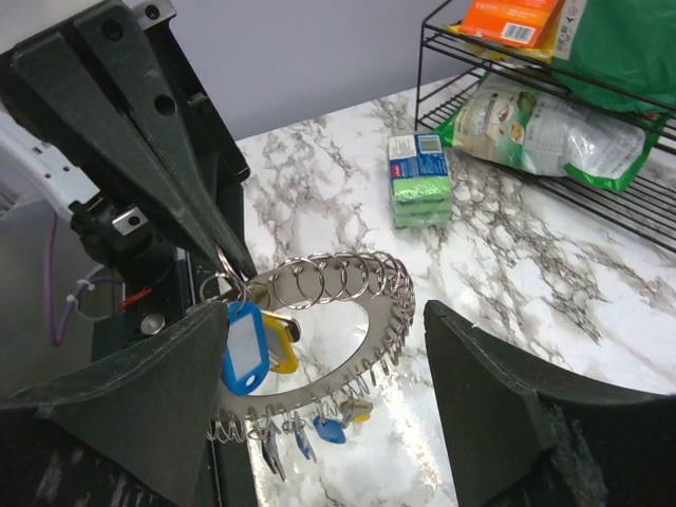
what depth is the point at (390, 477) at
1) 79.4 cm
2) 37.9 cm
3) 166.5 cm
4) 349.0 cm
2
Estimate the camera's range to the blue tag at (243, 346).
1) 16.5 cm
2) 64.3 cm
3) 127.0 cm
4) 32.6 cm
1
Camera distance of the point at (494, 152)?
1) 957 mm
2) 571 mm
2
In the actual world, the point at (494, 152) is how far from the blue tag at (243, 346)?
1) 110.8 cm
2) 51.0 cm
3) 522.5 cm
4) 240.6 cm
2
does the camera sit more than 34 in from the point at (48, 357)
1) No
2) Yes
1
